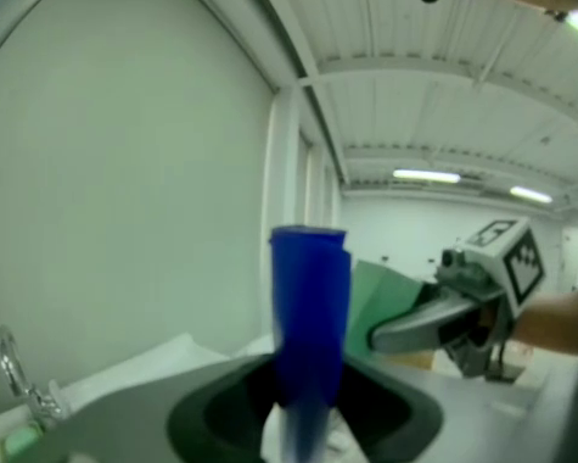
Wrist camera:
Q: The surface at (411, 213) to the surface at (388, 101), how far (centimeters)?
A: 291.9
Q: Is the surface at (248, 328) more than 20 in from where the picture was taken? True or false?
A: True
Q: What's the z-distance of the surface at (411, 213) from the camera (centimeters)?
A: 383.5
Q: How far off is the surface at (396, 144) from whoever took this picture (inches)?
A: 101.5
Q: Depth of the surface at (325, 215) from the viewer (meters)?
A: 2.815
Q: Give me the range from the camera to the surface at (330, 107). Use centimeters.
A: 180.2
